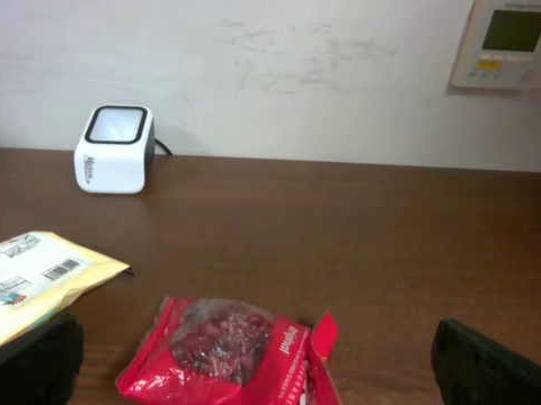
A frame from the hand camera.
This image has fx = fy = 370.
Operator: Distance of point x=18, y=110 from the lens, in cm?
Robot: 57.2 cm.
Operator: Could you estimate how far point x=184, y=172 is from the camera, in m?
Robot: 0.561 m.
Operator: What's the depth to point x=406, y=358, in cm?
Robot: 29.6 cm.
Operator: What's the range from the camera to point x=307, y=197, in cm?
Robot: 52.2 cm.
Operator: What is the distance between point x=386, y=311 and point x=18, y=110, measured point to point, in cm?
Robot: 61.7 cm.
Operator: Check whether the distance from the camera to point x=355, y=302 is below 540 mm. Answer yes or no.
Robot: Yes.
